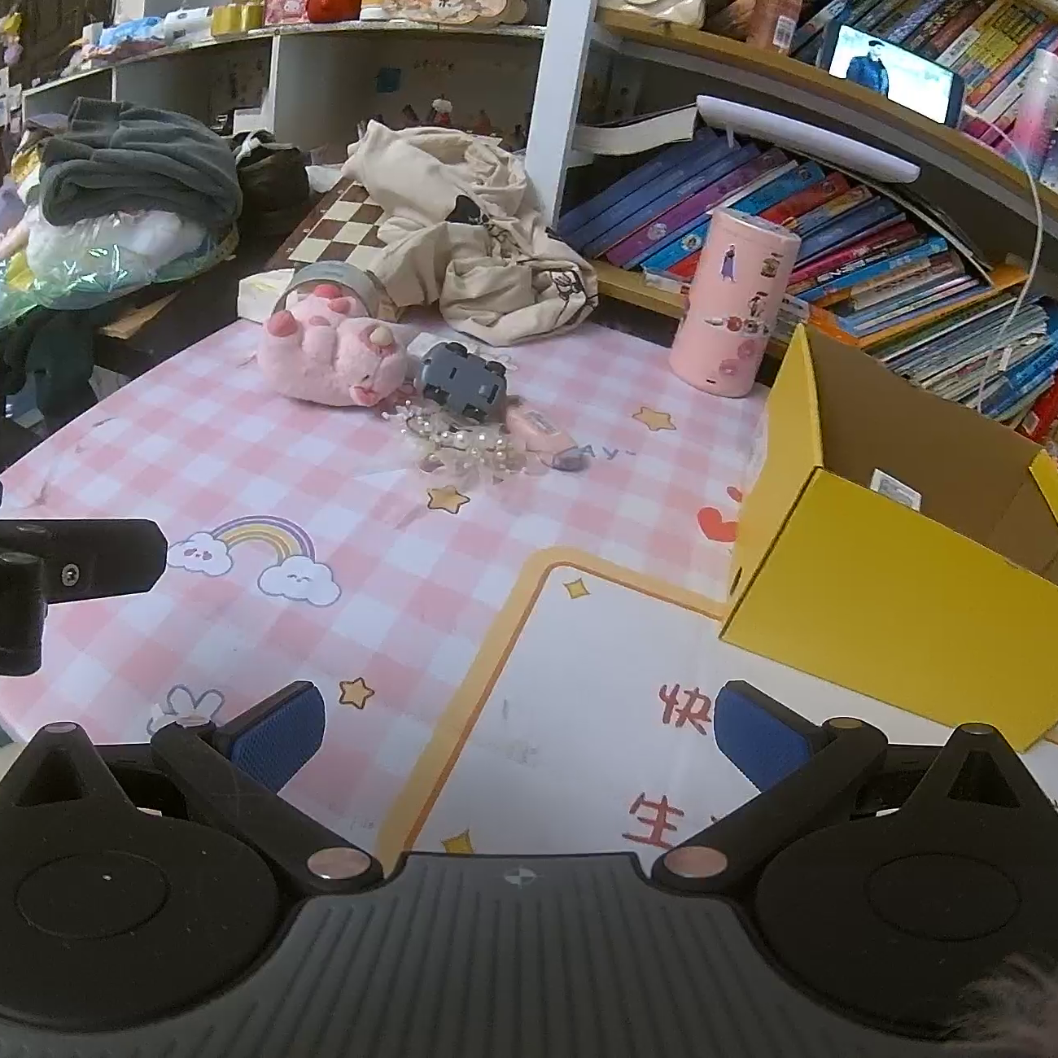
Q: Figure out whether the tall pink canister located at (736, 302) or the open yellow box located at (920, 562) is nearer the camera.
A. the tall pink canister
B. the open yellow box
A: B
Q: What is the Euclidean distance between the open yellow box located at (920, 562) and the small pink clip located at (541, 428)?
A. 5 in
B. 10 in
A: B
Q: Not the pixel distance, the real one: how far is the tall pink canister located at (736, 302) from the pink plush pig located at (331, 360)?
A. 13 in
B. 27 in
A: A
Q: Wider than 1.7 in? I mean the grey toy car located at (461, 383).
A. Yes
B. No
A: A
